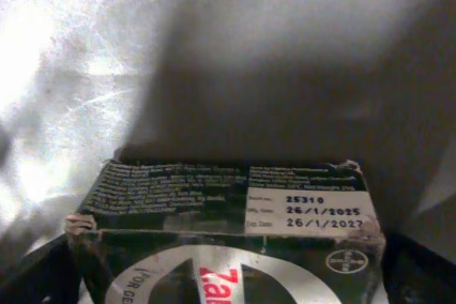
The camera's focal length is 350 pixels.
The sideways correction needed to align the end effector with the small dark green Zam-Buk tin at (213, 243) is 0.2 centimeters left.
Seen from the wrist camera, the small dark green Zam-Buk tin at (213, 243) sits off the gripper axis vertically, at 2.4 centimeters up.
